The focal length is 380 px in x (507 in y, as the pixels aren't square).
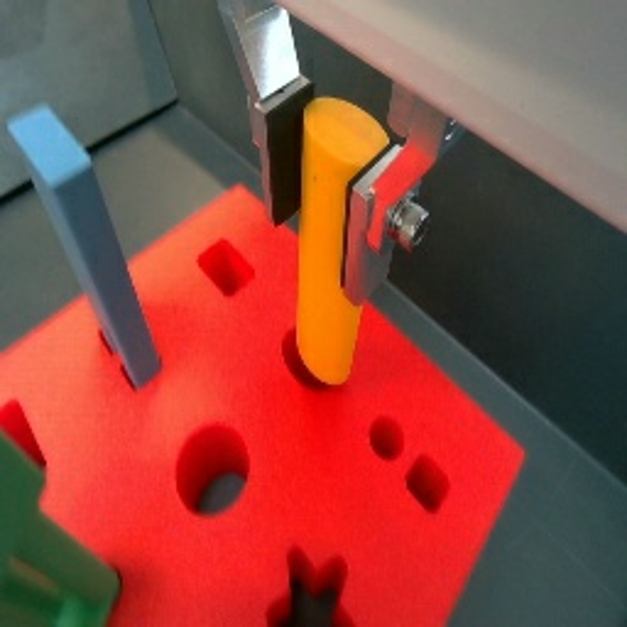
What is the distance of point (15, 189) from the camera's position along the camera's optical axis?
0.349 m

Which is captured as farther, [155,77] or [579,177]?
[155,77]

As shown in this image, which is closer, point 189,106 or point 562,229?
point 562,229

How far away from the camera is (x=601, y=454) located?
244mm

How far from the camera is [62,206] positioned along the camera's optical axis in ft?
0.437

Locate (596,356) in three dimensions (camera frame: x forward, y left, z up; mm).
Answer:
(230, -176, -20)

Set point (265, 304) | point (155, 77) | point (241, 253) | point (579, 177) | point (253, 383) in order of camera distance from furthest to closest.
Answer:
1. point (155, 77)
2. point (241, 253)
3. point (265, 304)
4. point (253, 383)
5. point (579, 177)

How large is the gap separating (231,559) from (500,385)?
0.674 feet

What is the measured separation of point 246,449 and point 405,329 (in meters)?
0.151

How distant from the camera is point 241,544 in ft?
0.557

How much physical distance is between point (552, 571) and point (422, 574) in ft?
0.338

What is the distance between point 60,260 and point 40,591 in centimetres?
23.3

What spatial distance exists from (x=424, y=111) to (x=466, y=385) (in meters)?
0.210

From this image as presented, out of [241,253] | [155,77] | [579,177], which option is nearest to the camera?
[579,177]

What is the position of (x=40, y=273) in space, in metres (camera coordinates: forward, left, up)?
(0.305, 0.214, 0.024)

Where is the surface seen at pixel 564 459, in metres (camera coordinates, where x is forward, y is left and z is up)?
(0.247, -0.168, -0.071)

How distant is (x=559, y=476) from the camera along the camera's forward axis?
0.241 m

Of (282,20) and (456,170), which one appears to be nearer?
(282,20)

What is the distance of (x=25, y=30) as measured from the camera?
0.357 meters

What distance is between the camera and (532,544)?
0.725ft

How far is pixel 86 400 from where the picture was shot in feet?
0.655

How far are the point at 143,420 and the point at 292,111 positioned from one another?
13.9cm

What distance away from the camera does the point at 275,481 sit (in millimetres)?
184
